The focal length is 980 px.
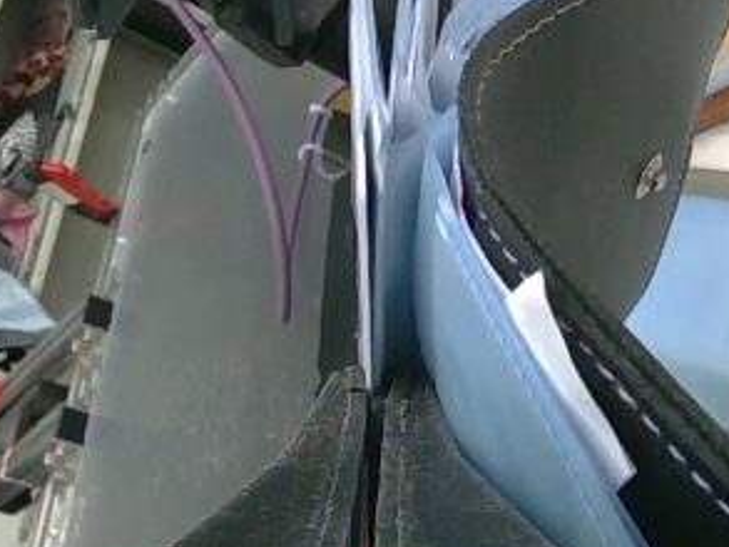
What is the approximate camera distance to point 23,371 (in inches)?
41.57

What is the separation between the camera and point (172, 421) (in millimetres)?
722

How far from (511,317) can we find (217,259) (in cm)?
67.7

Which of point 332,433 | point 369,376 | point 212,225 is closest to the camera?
point 332,433

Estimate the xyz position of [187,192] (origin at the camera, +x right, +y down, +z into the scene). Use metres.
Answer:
(-0.159, -0.073, 0.897)

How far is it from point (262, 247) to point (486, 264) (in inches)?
23.60

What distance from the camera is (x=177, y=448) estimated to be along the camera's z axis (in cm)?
69.8

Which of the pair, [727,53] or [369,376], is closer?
[369,376]

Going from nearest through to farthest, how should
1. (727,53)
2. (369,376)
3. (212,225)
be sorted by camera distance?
(369,376) → (727,53) → (212,225)

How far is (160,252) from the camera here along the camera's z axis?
0.90m

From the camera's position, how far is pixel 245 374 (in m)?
0.65

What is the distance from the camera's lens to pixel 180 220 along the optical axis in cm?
88.7

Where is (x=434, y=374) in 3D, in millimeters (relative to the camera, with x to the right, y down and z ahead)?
(9, 13, 129)

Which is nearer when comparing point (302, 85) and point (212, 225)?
point (302, 85)

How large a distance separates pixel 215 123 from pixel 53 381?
1.087 feet

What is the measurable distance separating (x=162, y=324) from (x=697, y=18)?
69.5 centimetres

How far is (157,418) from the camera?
75.4 centimetres

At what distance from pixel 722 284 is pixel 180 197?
2.165ft

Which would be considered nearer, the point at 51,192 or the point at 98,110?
the point at 51,192

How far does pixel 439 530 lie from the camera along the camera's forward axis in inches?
3.34

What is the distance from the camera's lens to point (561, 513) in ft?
0.31

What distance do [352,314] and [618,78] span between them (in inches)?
15.85

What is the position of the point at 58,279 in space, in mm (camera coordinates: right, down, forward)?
(-726, 14, 2373)
